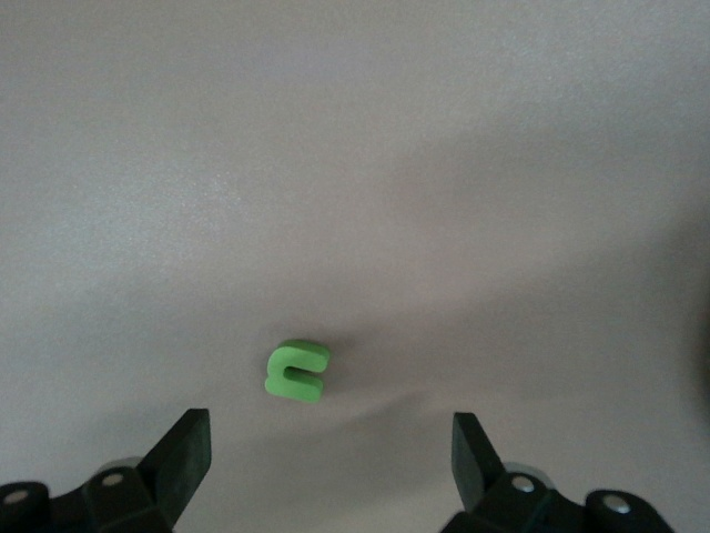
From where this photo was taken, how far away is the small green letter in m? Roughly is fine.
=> Close to 0.18 m.
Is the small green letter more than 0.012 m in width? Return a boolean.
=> True
